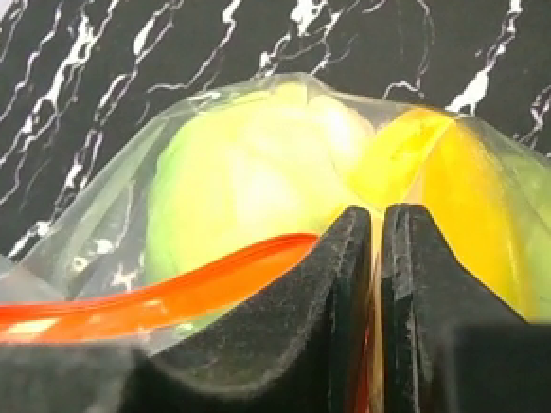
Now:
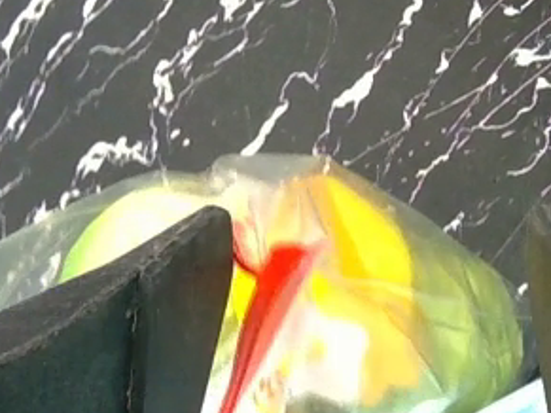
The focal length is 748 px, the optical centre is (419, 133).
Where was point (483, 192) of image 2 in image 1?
out of view
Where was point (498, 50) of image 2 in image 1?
out of view
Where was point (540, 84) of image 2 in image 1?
out of view
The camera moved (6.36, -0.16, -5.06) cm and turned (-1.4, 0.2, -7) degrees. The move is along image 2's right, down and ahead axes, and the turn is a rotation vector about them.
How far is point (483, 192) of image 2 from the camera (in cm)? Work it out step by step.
Same point in image 1: out of view, so can't triangulate
Estimated depth ≈ 38.1 cm
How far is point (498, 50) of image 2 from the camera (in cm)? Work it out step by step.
Same point in image 1: out of view, so can't triangulate
Estimated depth ≈ 40.4 cm
